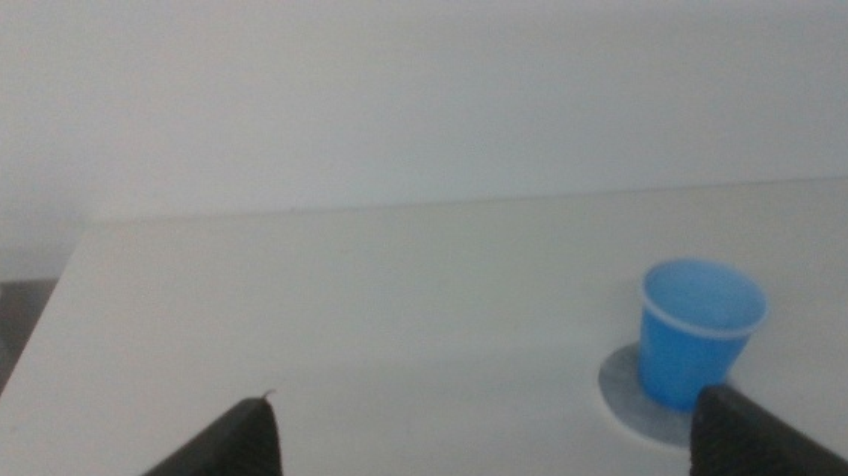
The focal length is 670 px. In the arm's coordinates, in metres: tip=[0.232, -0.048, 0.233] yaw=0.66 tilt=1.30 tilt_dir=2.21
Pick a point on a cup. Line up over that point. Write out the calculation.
Cup: pixel (699, 332)
Spot straight below the gripper: below the picture
Offset right in the picture ≈ 0.128 m
Offset up in the picture ≈ 0.182 m
Picture right, in the arm's axes = (cos(yaw), sin(yaw)) = (cos(0.66), sin(0.66)) = (0.790, 0.613)
Picture up, in the arm's axes = (-sin(yaw), cos(yaw)) = (-0.613, 0.790)
Move = offset right · picture right + offset up · picture up = 0.128 · (0.790, 0.613) + 0.182 · (-0.613, 0.790) = (-0.010, 0.222) m
New position = tip + move = (0.232, -0.048) + (-0.010, 0.222) = (0.222, 0.174) m
Distance to move = √((-0.010)² + 0.222²) = 0.222 m
Already lined up (within 0.02 m)? 0.222 ≥ 0.02, so no
